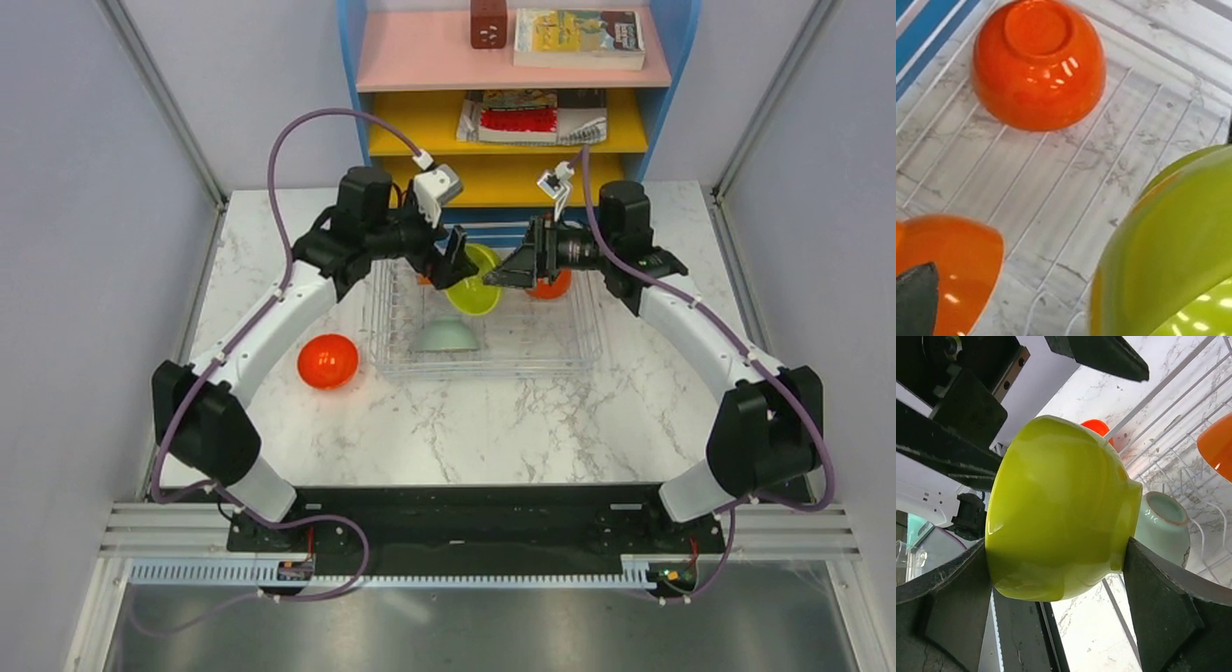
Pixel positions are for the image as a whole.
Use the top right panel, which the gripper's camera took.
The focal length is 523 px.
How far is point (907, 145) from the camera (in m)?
0.423
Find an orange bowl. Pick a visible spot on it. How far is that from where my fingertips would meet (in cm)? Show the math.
Where the fingertips would meet: pixel (1087, 274), depth ≈ 14.9 cm
Orange bowl: pixel (1040, 61), depth ≈ 37.1 cm
Ahead = object depth − fingertip depth = 37.1 − 14.9 = 22.2 cm
Right of the fingertips ≈ -3.7 cm
Down from the fingertips ≈ -12.4 cm
Distance = √(ahead² + right² + down²) = √(22.2² + (-3.7)² + (-12.4)²) = 25.7 cm
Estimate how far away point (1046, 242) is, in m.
0.413
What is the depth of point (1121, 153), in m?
0.441
